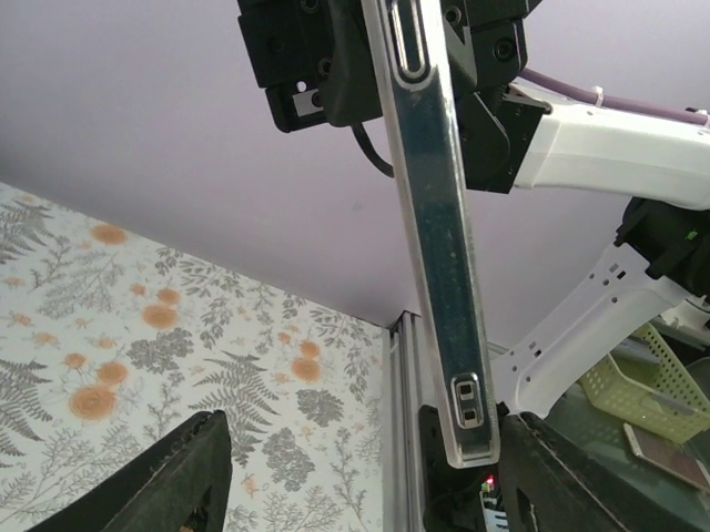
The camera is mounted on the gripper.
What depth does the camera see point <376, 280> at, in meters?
Its depth is about 0.809 meters.

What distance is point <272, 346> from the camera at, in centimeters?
Close to 64.2 centimeters.

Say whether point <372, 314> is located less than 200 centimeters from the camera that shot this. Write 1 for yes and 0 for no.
1

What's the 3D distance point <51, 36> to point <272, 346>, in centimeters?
Straight line: 50.7 centimeters.

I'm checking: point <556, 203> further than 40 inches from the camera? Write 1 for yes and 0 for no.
0

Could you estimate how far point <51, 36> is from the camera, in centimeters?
63.2 centimeters, roughly.

